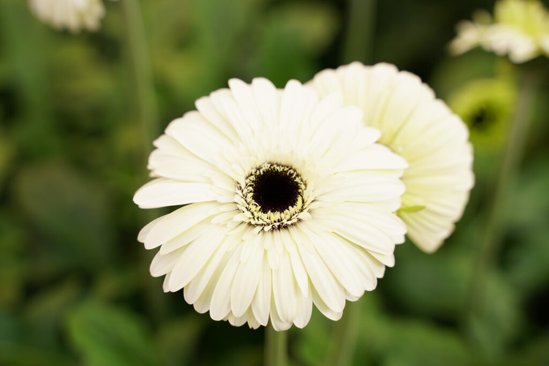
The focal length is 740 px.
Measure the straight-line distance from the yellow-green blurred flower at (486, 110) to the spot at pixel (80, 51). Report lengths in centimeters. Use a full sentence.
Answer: The segment joining the yellow-green blurred flower at (486, 110) and the spot at pixel (80, 51) has a length of 35.3 centimeters.
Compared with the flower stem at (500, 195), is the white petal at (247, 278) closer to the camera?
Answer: Yes
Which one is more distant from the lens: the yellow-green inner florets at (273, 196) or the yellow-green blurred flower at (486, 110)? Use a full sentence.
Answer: Seen from the camera, of the yellow-green inner florets at (273, 196) and the yellow-green blurred flower at (486, 110) the further one is the yellow-green blurred flower.
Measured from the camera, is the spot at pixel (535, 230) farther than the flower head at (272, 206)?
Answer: Yes
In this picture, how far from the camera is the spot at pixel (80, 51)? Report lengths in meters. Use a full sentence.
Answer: The camera is separated from the spot at pixel (80, 51) by 0.633 meters.
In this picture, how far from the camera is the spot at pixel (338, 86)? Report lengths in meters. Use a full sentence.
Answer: Along the camera's viewing axis, the spot at pixel (338, 86) is 0.303 meters out.
